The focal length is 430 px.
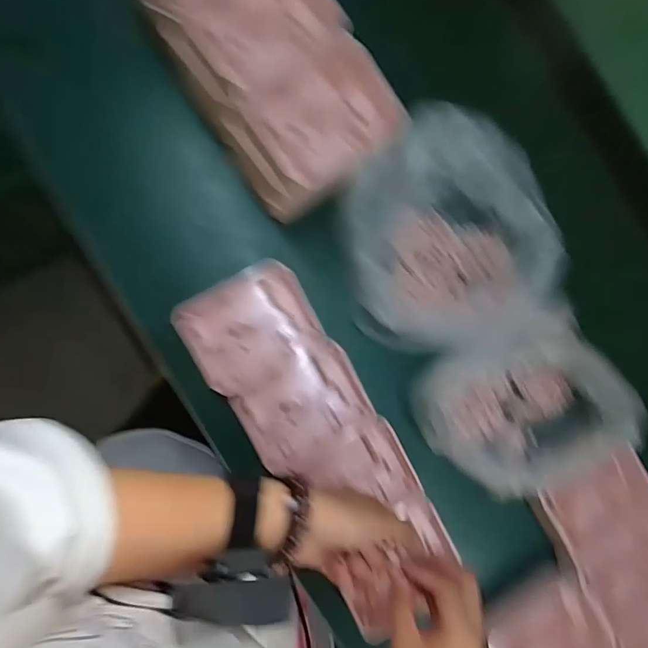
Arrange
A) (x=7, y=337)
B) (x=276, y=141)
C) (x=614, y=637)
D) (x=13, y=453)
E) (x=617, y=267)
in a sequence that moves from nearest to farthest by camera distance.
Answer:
(x=13, y=453) < (x=276, y=141) < (x=614, y=637) < (x=617, y=267) < (x=7, y=337)

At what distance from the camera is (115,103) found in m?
0.55

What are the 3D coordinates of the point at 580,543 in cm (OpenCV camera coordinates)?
(29.4, 25.2, 49.5)

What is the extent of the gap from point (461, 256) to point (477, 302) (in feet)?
0.19

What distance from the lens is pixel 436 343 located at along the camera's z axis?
1.546 feet

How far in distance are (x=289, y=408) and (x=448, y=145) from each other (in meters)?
0.33

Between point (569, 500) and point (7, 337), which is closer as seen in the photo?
point (569, 500)

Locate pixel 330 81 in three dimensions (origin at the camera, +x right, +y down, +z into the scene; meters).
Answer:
(0.006, -0.227, 0.414)

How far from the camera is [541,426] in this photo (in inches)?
19.80

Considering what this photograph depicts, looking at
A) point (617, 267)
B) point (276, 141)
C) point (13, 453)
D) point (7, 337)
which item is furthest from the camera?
point (7, 337)

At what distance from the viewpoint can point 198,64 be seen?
1.306ft

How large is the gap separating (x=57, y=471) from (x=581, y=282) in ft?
2.70

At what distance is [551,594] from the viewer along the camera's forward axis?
0.50 m

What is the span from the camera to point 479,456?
1.548ft

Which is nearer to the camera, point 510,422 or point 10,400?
point 510,422

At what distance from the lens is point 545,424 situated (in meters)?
0.50

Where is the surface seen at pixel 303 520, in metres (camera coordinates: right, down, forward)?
(-0.014, 0.138, 0.302)

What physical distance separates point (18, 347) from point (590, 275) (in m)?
1.30

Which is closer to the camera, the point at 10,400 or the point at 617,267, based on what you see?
the point at 617,267

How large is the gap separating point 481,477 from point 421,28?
21.44 inches

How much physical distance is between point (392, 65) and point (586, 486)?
1.888 feet

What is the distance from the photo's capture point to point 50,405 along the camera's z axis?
1.17 meters

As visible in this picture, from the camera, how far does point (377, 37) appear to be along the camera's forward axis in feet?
1.92
